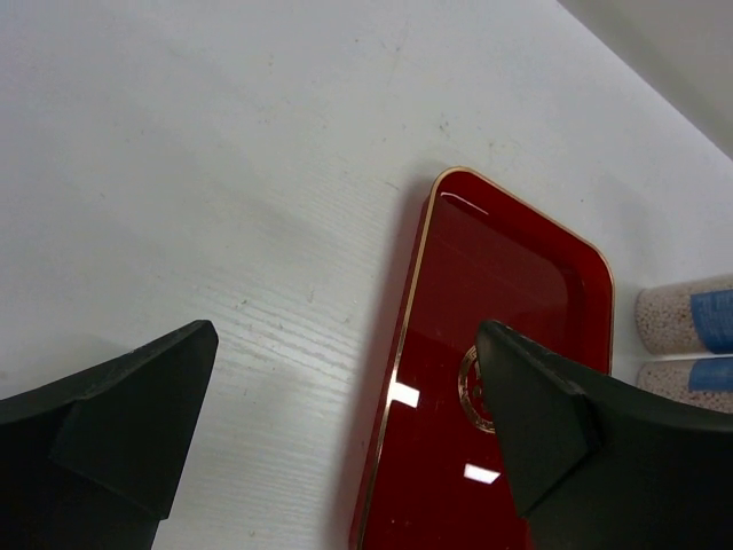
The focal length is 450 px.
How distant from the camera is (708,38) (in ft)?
1.448

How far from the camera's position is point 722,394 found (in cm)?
29.0

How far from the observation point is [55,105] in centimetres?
19.3

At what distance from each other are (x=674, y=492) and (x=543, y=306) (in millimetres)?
271

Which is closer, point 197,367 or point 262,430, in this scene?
point 197,367

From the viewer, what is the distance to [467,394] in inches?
10.35

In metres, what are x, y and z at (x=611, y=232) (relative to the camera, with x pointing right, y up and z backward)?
(0.213, 0.041, -0.373)

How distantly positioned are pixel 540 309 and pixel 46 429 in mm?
293

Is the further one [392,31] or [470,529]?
[392,31]

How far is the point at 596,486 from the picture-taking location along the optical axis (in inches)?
2.78

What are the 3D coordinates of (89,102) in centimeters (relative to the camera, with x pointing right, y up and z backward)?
(-12.1, 8.1, -20.0)

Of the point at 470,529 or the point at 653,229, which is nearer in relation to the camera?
the point at 470,529

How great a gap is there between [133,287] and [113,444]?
4.41 inches

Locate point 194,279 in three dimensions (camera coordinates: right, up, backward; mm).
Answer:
(-75, 1, -205)

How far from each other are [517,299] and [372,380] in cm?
12.4

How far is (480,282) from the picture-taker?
28.7cm

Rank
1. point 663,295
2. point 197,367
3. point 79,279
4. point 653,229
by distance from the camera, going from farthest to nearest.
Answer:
1. point 653,229
2. point 663,295
3. point 79,279
4. point 197,367

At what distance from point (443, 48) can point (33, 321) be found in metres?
0.304

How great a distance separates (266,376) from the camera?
0.692 feet

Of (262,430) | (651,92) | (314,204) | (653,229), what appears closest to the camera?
(262,430)

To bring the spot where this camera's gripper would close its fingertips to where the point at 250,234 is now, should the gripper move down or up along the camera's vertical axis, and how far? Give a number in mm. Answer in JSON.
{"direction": "up", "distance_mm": 40}

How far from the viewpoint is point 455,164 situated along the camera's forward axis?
0.301 meters

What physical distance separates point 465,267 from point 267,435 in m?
0.157

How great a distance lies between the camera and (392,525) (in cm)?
22.3

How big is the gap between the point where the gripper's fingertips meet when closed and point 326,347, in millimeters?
82

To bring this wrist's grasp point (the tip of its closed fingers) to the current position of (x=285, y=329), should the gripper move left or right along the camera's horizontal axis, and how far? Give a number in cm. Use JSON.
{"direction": "left", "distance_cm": 3.1}

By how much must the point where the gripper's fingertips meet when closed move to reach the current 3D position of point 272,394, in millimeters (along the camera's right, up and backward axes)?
(-36, -37, -61)
